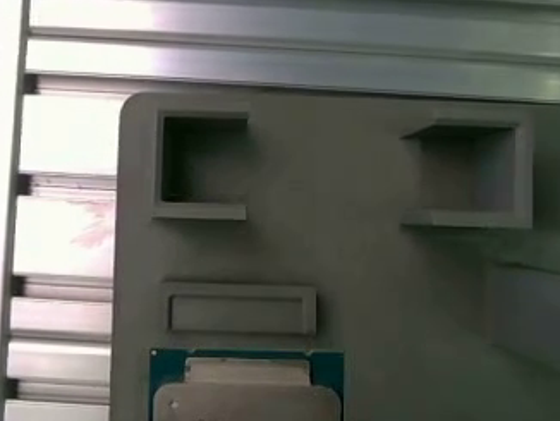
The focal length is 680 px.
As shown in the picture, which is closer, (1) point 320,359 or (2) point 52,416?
(1) point 320,359

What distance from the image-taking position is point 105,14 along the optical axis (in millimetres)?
261

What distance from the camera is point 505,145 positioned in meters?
0.239

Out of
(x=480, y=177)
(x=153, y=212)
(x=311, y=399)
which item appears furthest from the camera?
(x=480, y=177)

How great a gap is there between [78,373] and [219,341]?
0.058 meters

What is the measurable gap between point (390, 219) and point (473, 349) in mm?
59

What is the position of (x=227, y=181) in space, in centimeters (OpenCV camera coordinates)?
(-2.0, -1.1, 26.0)

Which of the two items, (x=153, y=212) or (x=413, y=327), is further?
(x=413, y=327)

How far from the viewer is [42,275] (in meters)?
0.259

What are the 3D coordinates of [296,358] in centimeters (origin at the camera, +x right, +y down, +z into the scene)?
(0.4, 3.7, 17.2)

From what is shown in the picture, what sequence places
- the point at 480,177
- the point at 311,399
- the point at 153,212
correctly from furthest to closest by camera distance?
the point at 480,177 → the point at 153,212 → the point at 311,399

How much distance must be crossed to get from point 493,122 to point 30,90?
172 mm

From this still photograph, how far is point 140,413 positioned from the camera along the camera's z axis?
10.01 inches

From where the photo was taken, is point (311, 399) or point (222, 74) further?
point (222, 74)

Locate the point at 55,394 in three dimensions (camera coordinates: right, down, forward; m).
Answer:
(-0.087, 0.072, 0.260)

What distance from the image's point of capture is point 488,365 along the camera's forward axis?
27.1 cm

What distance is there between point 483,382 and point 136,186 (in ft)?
0.498

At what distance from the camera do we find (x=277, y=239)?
0.261 meters

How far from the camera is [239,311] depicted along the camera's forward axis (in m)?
0.251

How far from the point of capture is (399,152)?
0.874ft

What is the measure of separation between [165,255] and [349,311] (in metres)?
0.073

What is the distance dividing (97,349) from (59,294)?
2.6cm

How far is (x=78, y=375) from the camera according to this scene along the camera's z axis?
0.853ft
